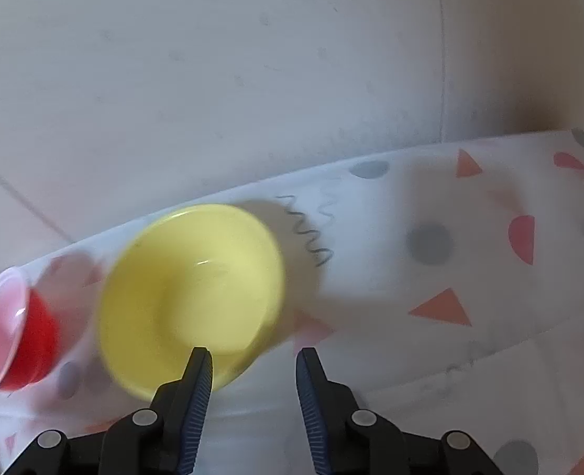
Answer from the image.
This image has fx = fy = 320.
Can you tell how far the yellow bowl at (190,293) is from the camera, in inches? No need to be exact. approximately 8 in
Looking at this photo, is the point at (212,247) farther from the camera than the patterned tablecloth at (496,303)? yep
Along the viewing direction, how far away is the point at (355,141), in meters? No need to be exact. approximately 0.25 m
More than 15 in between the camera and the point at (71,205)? nope
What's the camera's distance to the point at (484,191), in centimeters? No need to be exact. approximately 19 cm
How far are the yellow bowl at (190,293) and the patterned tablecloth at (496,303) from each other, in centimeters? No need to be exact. approximately 19 cm
